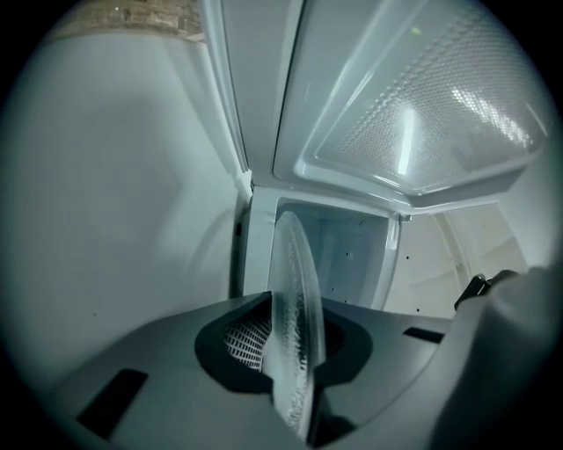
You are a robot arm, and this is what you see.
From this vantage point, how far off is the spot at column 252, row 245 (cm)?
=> 14.5cm from the camera.
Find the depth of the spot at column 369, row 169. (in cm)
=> 9.3cm.
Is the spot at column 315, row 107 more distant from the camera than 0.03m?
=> yes
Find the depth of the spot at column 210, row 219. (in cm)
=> About 8.9cm.
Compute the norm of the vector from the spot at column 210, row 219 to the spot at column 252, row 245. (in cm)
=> I'd say 6.5cm.
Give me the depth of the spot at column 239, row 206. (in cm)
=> Depth: 16.8cm.
